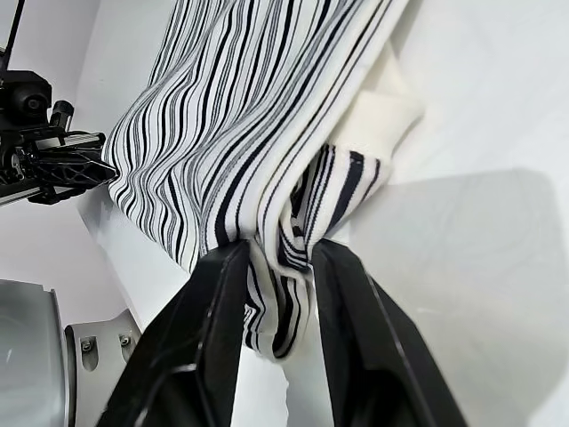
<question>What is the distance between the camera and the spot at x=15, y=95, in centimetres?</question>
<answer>About 21.5 centimetres.</answer>
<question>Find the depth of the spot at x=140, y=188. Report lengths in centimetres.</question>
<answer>About 20.5 centimetres.</answer>
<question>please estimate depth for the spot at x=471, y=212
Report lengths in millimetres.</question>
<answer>About 79 millimetres.</answer>
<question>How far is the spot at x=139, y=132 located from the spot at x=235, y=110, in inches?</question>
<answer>About 4.6 inches.</answer>
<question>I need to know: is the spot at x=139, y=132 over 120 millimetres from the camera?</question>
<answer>Yes.</answer>
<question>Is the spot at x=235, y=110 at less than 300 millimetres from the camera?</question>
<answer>Yes.</answer>
